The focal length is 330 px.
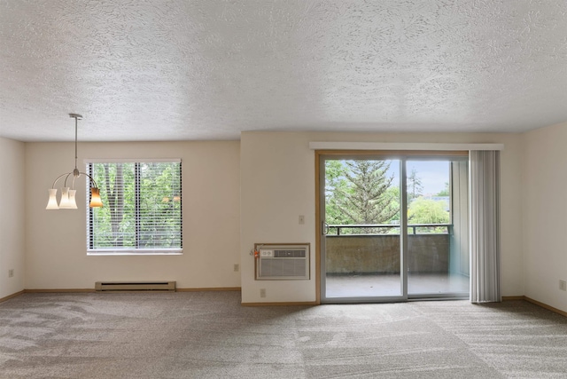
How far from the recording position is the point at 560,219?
4.16 metres

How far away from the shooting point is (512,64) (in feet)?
7.16

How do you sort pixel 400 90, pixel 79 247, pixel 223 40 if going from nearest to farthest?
pixel 223 40 → pixel 400 90 → pixel 79 247

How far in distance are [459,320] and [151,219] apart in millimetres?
4678

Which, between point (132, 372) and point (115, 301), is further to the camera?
point (115, 301)

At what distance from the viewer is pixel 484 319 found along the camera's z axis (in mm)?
3959

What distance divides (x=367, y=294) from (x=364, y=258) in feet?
1.65

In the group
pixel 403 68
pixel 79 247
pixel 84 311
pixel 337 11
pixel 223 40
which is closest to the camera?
pixel 337 11

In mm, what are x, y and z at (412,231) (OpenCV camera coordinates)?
(1875, 606, 4734)

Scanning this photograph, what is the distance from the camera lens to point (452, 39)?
1.82m

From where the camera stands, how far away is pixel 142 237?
17.6ft

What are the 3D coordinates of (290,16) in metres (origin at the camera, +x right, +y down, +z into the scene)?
(0.03, -0.84, 1.58)

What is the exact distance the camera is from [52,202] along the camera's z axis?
3404mm

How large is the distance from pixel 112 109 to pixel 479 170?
4755 mm

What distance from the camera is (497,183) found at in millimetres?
4641

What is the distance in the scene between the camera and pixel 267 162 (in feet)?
14.9

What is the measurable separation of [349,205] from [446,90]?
2245 mm

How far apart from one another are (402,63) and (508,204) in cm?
375

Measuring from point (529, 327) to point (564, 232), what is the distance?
1.32 m

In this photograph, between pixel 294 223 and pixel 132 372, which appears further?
pixel 294 223

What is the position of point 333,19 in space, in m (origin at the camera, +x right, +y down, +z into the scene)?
(0.25, -0.83, 1.60)

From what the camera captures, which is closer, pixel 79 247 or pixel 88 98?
pixel 88 98

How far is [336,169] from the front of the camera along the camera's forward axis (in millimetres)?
4672
